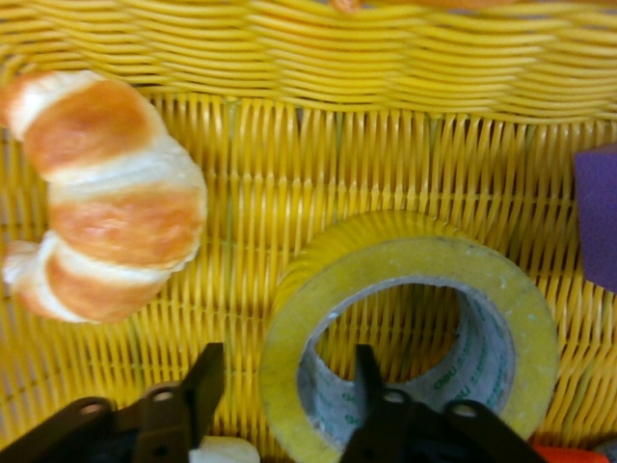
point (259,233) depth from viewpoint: 176 millimetres
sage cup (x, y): Sage cup not visible
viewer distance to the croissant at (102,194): 123 millimetres
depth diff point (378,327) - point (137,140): 62 millimetres
